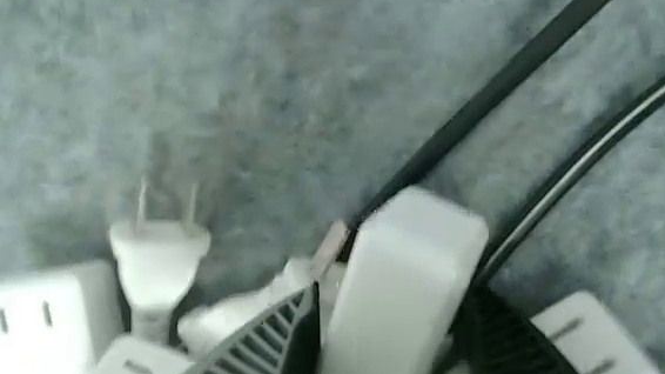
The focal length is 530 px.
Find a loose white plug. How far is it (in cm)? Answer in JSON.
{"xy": [159, 260], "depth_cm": 14.0}
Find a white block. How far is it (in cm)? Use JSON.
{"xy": [405, 253], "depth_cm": 10.4}
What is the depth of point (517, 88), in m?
0.117
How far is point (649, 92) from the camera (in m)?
0.111
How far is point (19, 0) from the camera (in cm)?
13.5
